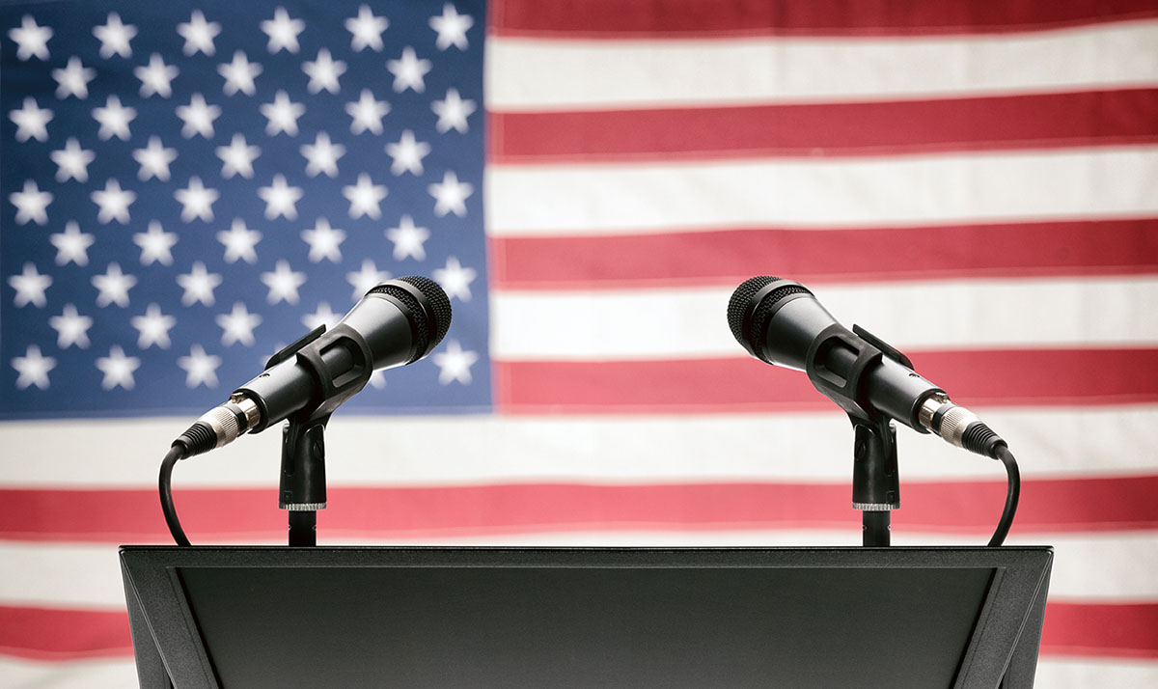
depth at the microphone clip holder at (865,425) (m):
0.727
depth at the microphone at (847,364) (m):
0.715
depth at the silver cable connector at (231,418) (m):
0.673
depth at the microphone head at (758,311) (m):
0.798
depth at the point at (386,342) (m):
0.768
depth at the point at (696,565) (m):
0.574
